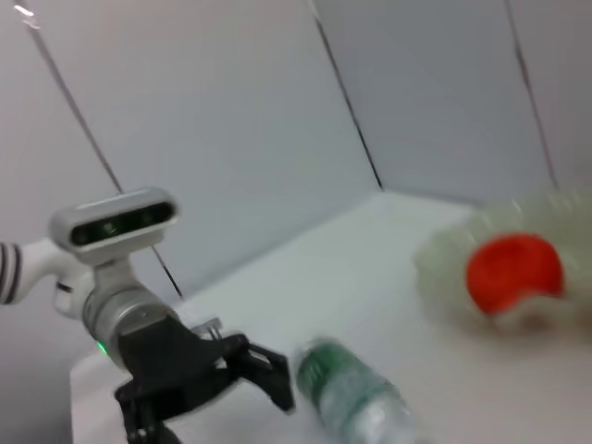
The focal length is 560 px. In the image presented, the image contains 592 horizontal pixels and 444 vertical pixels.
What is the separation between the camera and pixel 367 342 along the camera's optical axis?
0.596 meters

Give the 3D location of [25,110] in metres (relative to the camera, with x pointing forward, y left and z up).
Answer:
(0.797, 0.390, 0.159)

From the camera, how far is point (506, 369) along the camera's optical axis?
1.554 ft

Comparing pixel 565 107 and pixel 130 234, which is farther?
pixel 565 107

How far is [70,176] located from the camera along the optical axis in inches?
33.08

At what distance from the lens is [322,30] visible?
941mm

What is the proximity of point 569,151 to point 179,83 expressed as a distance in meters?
0.562

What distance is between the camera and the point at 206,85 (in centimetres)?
88.8

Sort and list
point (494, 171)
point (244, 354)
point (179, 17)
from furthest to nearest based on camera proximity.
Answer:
point (179, 17), point (494, 171), point (244, 354)

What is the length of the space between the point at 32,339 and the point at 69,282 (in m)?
0.410

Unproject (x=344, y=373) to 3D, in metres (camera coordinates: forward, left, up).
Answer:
(0.458, -0.034, -0.122)

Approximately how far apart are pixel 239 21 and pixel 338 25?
156mm

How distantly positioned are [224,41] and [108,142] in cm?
23.9

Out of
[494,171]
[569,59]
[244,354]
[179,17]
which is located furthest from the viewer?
[179,17]

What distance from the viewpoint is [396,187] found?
1007mm

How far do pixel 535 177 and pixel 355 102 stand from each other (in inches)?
15.06

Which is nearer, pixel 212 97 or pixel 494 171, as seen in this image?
pixel 494 171

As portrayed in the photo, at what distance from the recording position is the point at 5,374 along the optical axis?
0.861 m

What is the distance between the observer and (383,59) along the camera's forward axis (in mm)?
831

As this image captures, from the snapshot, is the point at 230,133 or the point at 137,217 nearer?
the point at 137,217

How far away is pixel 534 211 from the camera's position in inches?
24.51

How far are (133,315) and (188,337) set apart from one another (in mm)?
50

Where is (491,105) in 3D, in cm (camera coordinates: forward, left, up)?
(67.8, -22.8, 14.1)
